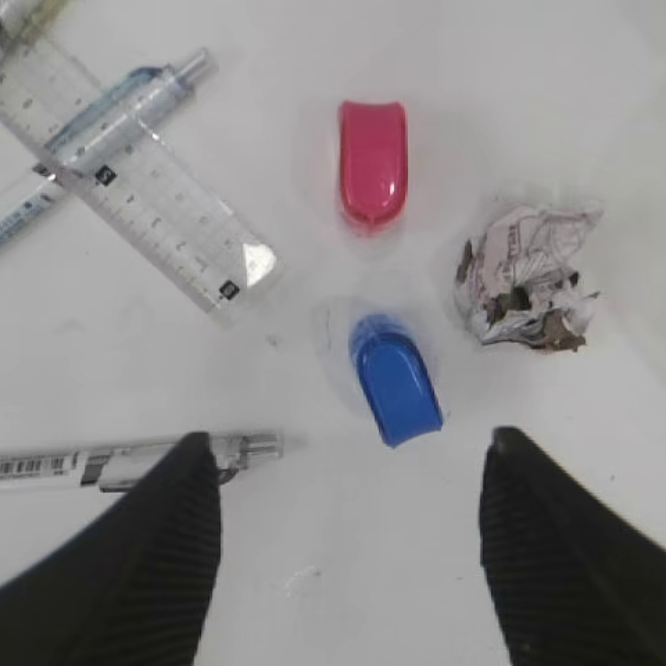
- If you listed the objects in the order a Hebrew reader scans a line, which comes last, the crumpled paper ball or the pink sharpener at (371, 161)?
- the pink sharpener
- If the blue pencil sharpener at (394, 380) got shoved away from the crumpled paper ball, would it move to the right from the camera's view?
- no
